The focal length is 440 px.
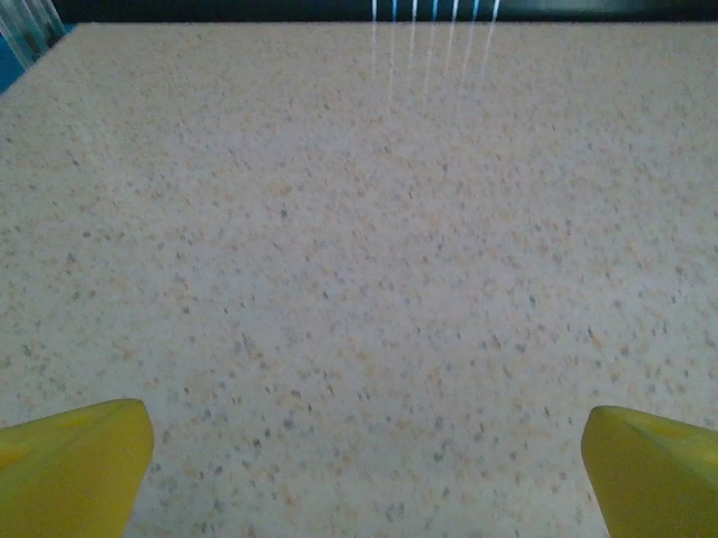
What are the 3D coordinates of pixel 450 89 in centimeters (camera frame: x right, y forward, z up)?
(6.4, 30.6, 12.6)

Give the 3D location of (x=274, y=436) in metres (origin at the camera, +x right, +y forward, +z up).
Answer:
(-0.030, 0.153, -0.059)

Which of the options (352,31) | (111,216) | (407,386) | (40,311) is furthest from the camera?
(352,31)

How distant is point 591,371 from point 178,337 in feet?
0.539

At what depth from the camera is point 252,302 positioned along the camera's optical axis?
0.624 ft

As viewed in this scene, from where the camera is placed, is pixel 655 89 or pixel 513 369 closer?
pixel 513 369

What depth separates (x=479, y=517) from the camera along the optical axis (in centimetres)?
13.5

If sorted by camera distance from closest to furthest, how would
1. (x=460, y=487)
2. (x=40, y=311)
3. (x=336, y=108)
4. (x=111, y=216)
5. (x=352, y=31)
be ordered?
(x=460, y=487) < (x=40, y=311) < (x=111, y=216) < (x=336, y=108) < (x=352, y=31)

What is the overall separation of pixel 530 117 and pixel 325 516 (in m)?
0.258

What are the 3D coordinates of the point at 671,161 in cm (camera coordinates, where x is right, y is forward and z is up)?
(18.0, 24.9, 6.1)

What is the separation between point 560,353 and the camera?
171 mm

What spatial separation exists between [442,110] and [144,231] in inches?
7.75

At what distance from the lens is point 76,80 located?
1.067 feet

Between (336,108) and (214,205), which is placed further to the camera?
(336,108)

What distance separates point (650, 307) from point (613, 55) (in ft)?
0.814

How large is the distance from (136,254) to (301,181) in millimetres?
93

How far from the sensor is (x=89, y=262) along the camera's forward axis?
0.207 m

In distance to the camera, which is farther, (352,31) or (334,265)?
(352,31)

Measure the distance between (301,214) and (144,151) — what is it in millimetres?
116

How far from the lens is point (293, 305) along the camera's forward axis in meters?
0.189

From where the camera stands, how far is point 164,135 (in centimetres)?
27.5

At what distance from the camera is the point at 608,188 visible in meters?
0.234

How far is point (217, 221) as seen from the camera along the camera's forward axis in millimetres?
223
